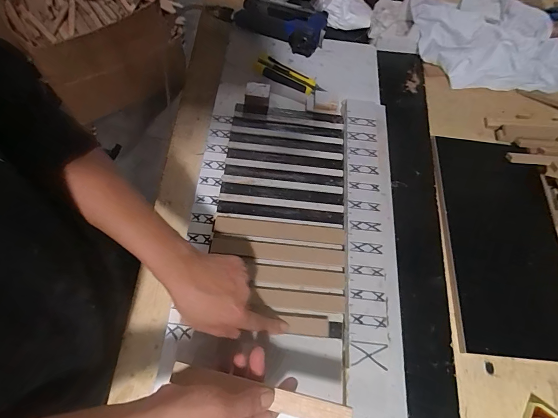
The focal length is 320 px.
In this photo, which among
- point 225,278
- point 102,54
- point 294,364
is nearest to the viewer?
point 225,278

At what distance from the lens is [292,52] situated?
632 mm

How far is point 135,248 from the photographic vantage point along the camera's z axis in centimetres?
32.7

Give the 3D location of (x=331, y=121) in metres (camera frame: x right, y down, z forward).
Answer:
(0.090, -0.150, 0.550)

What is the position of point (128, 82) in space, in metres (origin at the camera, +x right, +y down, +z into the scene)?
(-0.628, -0.531, 1.350)

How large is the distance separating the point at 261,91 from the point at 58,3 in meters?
1.157

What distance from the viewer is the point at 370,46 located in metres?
0.664

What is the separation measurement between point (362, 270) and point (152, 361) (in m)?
0.297

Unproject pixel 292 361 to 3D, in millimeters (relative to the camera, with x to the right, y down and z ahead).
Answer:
(16, 185, 392)

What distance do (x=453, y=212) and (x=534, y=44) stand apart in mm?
415

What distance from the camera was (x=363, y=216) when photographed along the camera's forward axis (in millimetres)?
458

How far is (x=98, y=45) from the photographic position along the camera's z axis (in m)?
1.274

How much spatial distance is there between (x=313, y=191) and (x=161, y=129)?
114.2 cm

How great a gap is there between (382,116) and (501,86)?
0.982 feet

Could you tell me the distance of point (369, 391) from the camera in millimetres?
381

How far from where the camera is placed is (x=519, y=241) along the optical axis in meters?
0.512

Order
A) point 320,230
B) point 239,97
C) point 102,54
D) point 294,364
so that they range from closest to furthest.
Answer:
1. point 294,364
2. point 320,230
3. point 239,97
4. point 102,54

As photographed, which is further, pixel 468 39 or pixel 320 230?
pixel 468 39

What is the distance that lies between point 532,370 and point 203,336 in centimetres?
44.5

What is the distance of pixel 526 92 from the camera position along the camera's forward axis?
0.640 metres

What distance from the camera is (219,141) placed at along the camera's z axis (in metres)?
0.534

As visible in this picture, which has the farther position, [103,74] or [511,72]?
[103,74]

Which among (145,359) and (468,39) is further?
(468,39)
